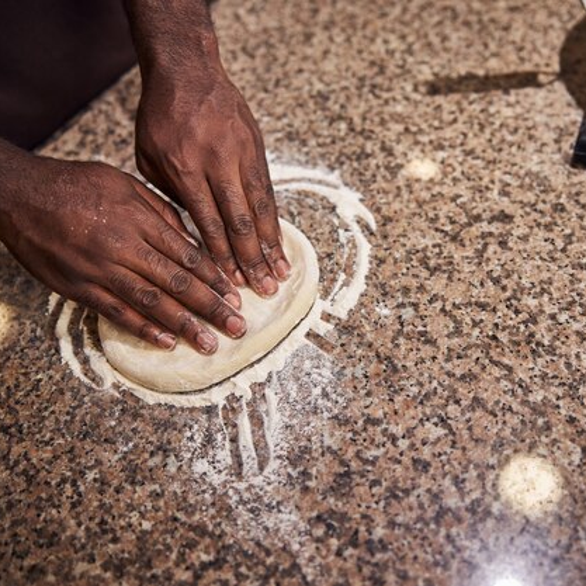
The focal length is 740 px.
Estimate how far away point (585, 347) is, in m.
0.549
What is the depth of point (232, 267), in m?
0.577
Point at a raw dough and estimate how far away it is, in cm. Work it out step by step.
Position in the image: (229, 350)
Endpoints: (131, 378), (316, 283)
Apparent span = √((316 - 131)² + (378 - 283)²) = 208 px
True span ≈ 15.5 cm
Depth = focal length · true span / apparent span = 740 · 15.5 / 208 = 55.1 cm
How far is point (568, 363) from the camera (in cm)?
54.2
